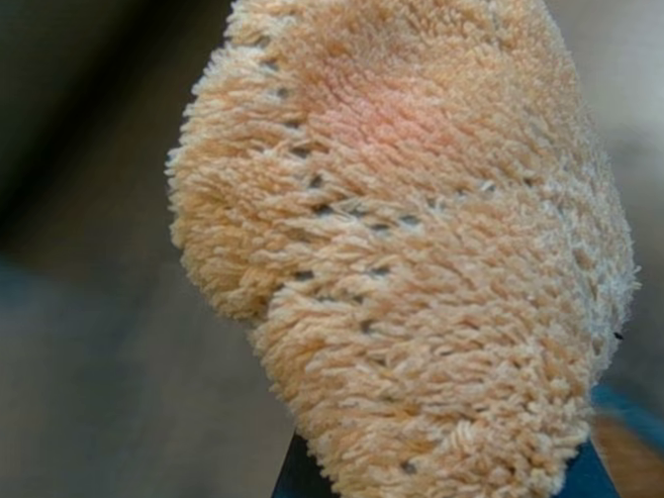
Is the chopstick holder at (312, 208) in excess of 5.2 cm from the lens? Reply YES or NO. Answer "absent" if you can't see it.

absent

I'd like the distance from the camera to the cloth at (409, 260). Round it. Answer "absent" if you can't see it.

7 cm

